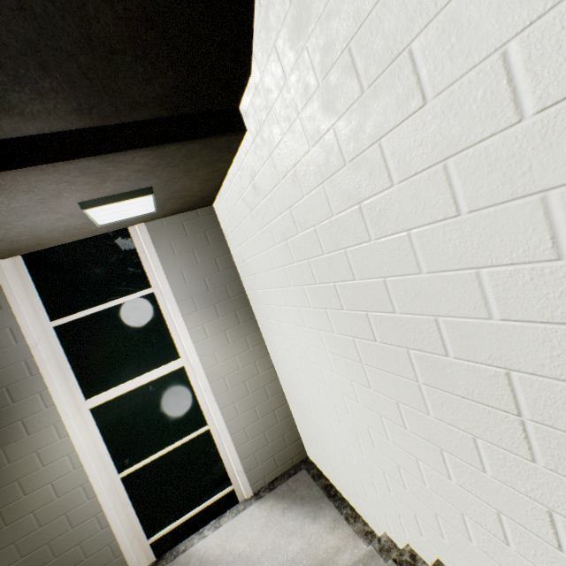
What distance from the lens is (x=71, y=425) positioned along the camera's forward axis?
272 centimetres

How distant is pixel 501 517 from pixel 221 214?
3.09 meters

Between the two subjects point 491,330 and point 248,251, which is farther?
point 248,251

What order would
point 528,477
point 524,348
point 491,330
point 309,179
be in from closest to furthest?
1. point 524,348
2. point 491,330
3. point 528,477
4. point 309,179

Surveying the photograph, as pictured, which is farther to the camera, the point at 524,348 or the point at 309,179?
the point at 309,179

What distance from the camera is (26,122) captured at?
4.41 ft

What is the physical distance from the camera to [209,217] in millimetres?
3326

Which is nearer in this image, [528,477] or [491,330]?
[491,330]

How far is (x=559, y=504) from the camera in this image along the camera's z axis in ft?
2.91

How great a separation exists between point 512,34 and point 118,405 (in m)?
3.81

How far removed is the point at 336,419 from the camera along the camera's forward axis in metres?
2.31

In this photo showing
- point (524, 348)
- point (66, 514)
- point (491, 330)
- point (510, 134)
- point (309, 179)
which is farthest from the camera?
point (66, 514)

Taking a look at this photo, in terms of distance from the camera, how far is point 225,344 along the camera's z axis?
10.9 feet

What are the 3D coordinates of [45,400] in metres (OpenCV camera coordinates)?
(-2.24, 1.11, 2.67)

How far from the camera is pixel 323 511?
110 inches

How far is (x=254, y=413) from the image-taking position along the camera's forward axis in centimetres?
340

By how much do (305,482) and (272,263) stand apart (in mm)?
2614

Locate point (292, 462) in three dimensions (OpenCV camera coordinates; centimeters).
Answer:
(12, 225, 355)

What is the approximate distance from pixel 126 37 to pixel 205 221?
7.02ft

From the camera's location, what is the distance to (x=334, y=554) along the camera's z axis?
7.80 ft

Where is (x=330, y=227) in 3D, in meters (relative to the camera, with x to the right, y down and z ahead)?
(0.24, -0.28, 1.44)

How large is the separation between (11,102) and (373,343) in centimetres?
197

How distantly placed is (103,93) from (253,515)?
384 cm
